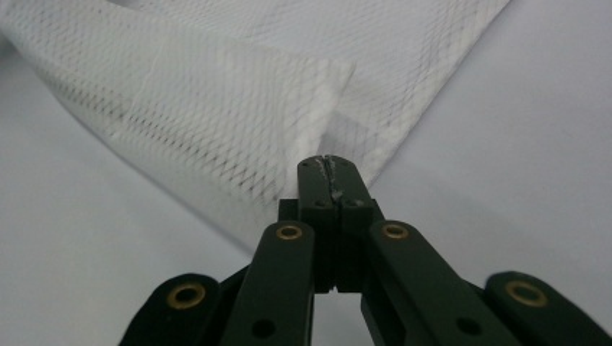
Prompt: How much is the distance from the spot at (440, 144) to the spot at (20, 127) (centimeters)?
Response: 32.7 centimeters.

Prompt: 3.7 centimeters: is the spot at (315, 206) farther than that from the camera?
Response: Yes.

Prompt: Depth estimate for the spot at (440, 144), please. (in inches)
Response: 6.6 inches.

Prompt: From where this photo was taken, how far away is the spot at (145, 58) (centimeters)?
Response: 20.0 centimeters.

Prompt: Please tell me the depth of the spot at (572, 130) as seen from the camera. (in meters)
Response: 0.155 meters.

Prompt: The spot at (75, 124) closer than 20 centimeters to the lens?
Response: No.

